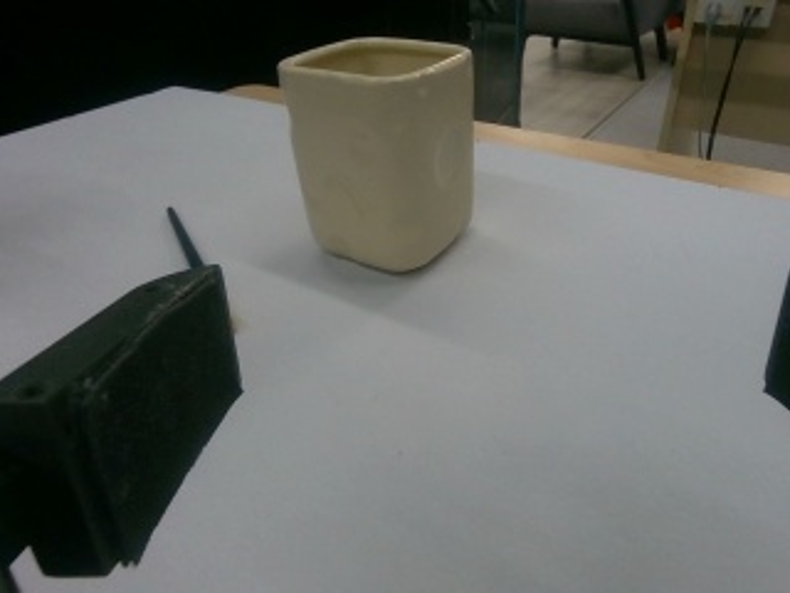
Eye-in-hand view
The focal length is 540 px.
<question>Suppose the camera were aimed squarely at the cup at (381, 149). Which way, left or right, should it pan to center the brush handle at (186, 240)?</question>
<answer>Left</answer>
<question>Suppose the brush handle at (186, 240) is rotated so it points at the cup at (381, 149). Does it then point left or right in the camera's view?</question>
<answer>Right</answer>
